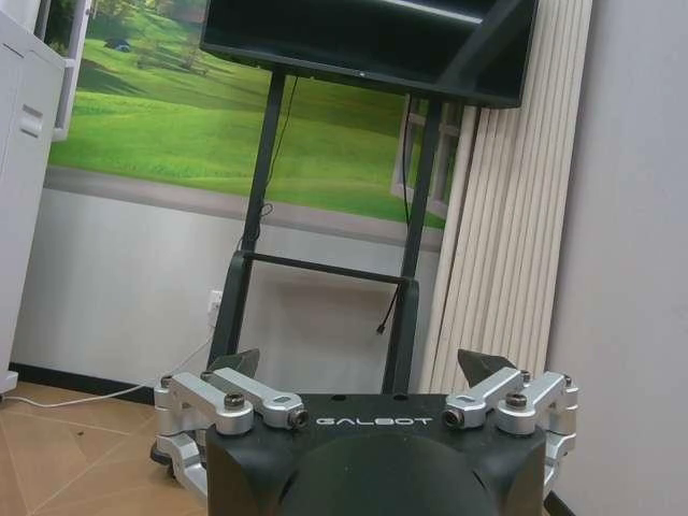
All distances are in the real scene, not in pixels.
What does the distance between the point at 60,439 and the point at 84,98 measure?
1.120m

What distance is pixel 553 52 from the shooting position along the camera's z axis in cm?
129.3

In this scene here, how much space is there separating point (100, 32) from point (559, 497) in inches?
81.81

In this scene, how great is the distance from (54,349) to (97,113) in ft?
2.772

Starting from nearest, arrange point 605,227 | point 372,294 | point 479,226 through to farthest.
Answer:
point 605,227
point 479,226
point 372,294

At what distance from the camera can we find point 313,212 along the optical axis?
145.3 centimetres

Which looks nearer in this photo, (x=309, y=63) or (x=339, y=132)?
(x=309, y=63)

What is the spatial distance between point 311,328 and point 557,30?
48.77 inches

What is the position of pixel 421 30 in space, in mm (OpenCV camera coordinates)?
(248, -669, 1214)

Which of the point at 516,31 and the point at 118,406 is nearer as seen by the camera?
the point at 516,31

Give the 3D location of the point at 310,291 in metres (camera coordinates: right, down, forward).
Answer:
(-0.093, 0.109, 1.450)

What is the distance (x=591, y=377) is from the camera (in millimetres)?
1101

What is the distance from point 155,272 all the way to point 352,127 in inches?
33.42

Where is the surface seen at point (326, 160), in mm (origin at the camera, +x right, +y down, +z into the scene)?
(-37, -344, 1454)

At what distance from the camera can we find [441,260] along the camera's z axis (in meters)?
1.321

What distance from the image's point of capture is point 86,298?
146.0 centimetres

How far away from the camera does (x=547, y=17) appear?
129.9 centimetres

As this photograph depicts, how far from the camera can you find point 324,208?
1.453 m

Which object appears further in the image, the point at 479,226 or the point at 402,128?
the point at 402,128

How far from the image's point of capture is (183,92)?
4.807 feet

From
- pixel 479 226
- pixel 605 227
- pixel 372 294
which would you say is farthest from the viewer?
pixel 372 294

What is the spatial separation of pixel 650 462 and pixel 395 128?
1.154m

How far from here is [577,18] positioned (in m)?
1.291
